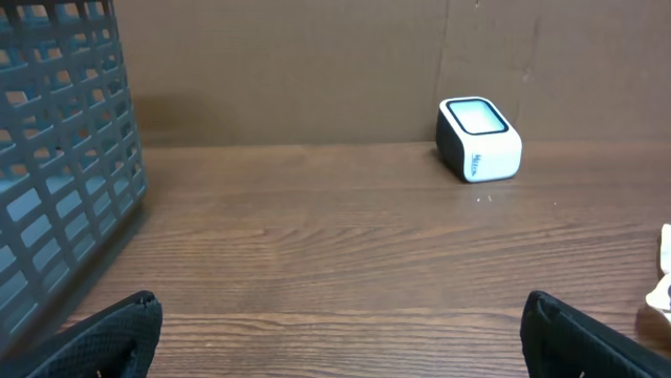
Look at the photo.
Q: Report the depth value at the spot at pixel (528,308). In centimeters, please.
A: Close to 8.7 cm.
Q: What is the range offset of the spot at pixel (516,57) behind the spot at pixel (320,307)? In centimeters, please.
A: The spot at pixel (516,57) sits 25.4 cm further back.
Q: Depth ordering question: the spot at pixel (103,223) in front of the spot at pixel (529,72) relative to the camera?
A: Yes.
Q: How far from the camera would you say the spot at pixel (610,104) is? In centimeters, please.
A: About 59.0 cm from the camera.
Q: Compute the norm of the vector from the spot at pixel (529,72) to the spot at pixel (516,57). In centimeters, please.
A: Approximately 3.8 cm.
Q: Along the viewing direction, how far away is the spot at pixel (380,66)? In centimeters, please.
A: 57.6 cm from the camera.
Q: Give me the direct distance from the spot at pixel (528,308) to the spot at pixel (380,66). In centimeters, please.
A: Best guess: 54.5 cm.
